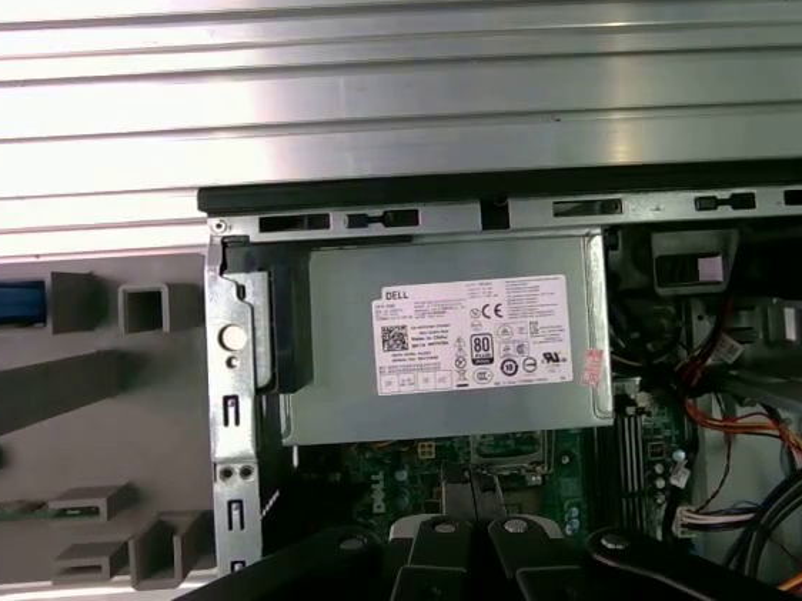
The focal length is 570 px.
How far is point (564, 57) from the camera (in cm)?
38.6
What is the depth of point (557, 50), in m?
0.387
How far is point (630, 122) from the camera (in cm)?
38.5
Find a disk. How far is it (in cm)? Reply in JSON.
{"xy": [10, 303], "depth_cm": 30.6}
